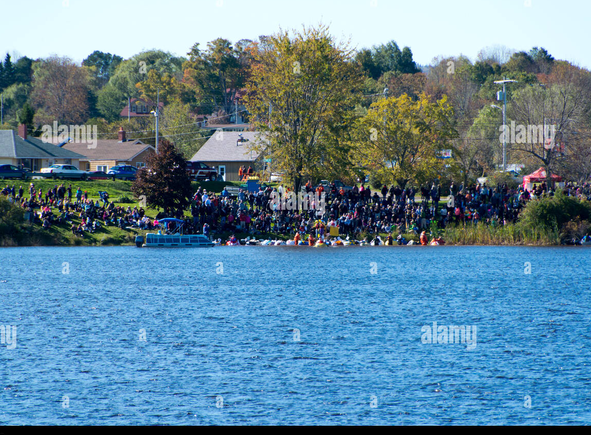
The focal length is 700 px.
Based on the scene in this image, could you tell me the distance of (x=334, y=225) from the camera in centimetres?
6258

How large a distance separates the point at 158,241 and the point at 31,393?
43592 mm

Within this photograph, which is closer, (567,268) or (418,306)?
(418,306)

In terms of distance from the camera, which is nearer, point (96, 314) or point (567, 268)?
point (96, 314)

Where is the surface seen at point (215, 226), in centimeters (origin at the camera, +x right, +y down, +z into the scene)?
(-734, 82, 6420)

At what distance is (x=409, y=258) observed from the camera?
57.0m

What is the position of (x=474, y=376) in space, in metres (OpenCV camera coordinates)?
(5.65, 5.01, 22.10)

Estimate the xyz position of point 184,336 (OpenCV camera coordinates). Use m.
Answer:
(-4.51, 4.81, 28.32)

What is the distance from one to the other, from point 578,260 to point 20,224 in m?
46.2

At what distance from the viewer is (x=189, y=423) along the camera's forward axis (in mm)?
17510

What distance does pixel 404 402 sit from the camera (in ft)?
62.9

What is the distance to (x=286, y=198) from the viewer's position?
65340 millimetres

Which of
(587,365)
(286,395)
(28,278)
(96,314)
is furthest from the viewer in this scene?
(28,278)

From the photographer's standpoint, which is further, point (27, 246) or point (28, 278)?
point (27, 246)

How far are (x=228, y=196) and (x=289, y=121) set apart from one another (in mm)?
11099

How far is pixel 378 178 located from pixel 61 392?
5834cm

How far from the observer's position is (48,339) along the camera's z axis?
2758 centimetres

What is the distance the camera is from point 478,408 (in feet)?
61.3

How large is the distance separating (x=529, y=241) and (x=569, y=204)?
15.3ft

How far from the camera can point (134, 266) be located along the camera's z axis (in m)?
52.2

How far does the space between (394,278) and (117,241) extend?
2728 cm

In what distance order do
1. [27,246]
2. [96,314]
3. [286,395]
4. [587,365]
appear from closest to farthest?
[286,395]
[587,365]
[96,314]
[27,246]

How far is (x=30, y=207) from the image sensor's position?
2435 inches
